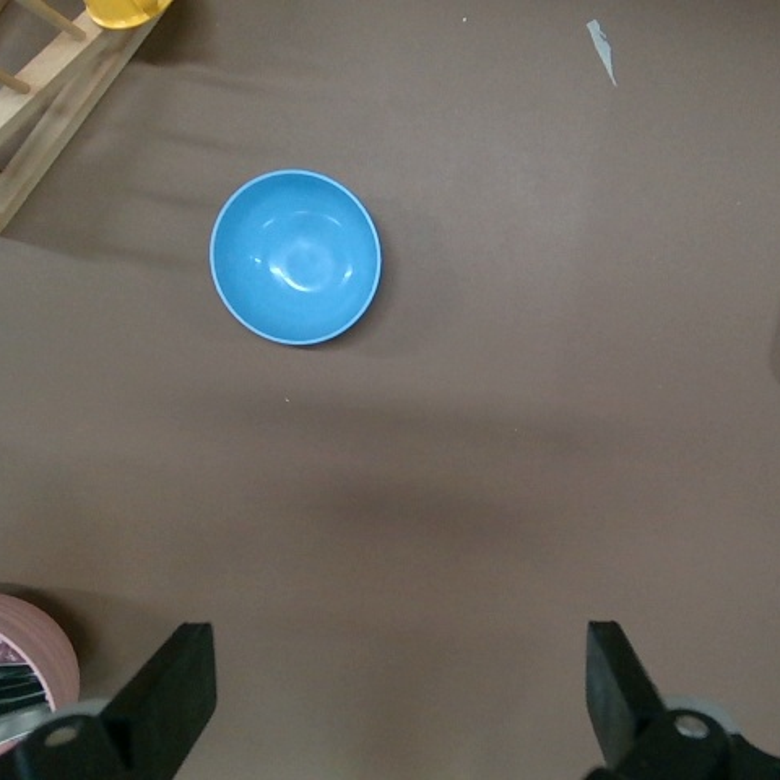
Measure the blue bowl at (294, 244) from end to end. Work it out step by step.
Physical span ≈ 13.6 cm
Endpoints: (295, 171), (295, 343)
Span in the image = 343 - 171 = 172 px
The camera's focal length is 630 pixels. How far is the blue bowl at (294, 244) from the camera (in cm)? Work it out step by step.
Depth = focal length · physical span / span in the image = 630 · 13.6 / 172 = 49.8 cm
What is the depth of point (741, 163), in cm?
52.9
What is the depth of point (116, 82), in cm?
51.9
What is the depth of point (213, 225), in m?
0.540
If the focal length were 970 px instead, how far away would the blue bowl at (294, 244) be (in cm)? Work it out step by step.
Depth = focal length · physical span / span in the image = 970 · 13.6 / 172 = 76.7 cm
